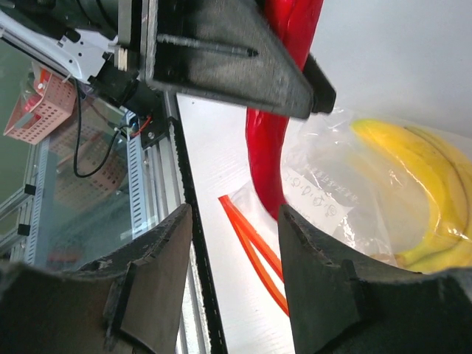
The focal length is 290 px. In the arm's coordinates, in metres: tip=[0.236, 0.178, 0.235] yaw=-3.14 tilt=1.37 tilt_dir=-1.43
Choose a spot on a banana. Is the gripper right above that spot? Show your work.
Banana: at (425, 164)
Spot straight below the gripper: (344, 262)
Error right in the picture ≈ 0.096 m
Error up in the picture ≈ 0.066 m
Picture right, in the arm's axes = (cos(yaw), sin(yaw)) = (cos(-3.14), sin(-3.14)) = (-1.000, -0.002)
Picture up, in the arm's axes = (-sin(yaw), cos(yaw)) = (0.002, -1.000)
Move = error right × picture right + error up × picture up = 0.096 × (-1.000, -0.002) + 0.066 × (0.002, -1.000) = (-0.096, -0.066) m
New position = tip + move = (0.236, 0.178) + (-0.096, -0.066) = (0.140, 0.112) m
Distance to move = √((-0.096)² + (-0.066)²) = 0.116 m
Lined up (within 0.02 m)? 0.116 ≥ 0.02, so no
